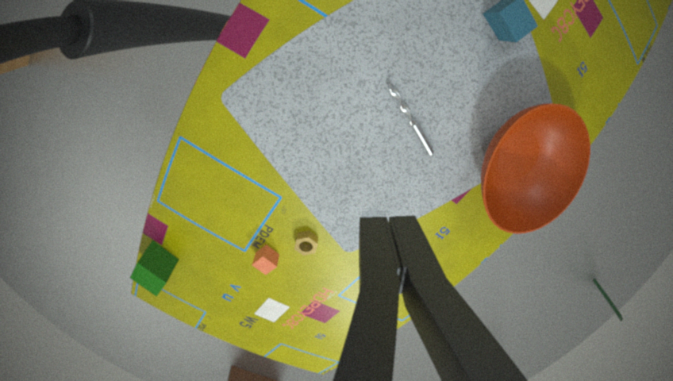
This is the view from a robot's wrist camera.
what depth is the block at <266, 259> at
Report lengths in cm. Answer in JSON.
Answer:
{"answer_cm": 41}
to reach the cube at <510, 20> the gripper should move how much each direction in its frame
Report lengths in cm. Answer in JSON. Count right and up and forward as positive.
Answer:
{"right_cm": 18, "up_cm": 11, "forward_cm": 22}
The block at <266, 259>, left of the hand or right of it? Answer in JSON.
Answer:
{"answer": "left"}
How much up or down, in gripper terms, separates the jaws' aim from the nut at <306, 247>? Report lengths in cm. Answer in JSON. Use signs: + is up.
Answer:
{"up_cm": -23}
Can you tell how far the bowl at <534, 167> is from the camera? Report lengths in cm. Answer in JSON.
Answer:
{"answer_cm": 37}
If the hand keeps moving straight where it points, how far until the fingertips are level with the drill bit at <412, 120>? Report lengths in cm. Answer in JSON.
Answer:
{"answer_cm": 25}
